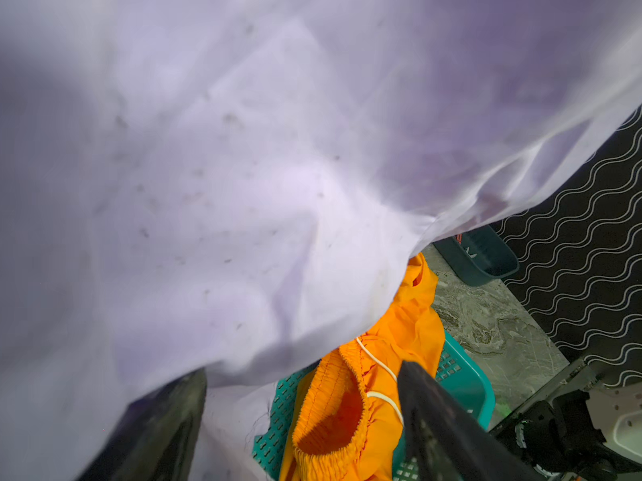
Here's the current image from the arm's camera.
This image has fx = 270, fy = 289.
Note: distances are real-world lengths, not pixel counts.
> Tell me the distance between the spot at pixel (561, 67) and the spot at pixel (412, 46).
approximately 31 mm
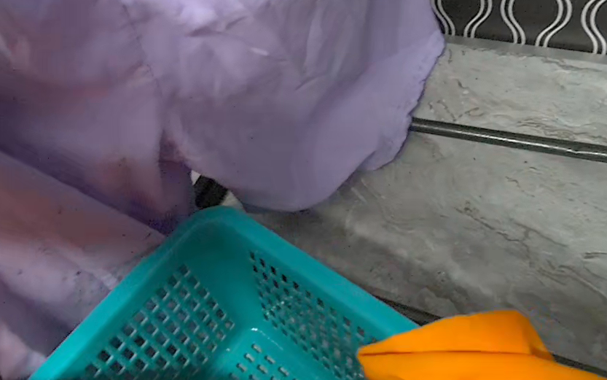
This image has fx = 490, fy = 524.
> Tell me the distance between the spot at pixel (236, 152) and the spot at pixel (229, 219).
approximately 50 mm
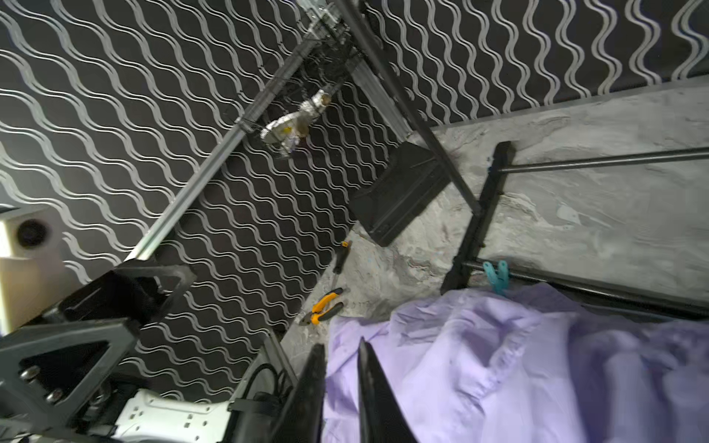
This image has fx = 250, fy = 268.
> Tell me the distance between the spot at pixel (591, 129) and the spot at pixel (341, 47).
approximately 545 mm
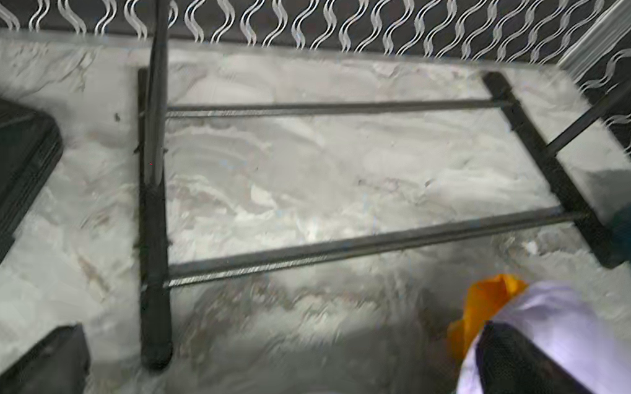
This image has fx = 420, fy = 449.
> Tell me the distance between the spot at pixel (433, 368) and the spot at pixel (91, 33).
approximately 558 mm
